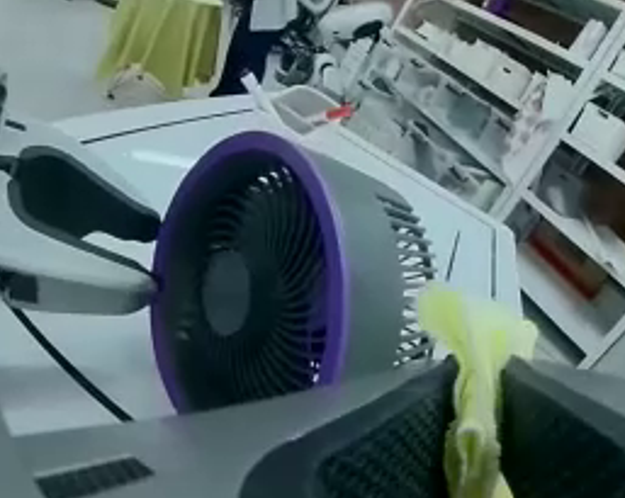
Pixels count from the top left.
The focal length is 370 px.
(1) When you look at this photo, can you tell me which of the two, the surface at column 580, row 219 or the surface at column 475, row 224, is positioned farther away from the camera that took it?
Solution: surface at column 580, row 219
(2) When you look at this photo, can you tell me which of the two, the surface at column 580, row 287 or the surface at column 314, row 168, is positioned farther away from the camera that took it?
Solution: surface at column 580, row 287
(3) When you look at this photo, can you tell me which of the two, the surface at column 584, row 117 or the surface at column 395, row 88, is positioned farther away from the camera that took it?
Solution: surface at column 395, row 88
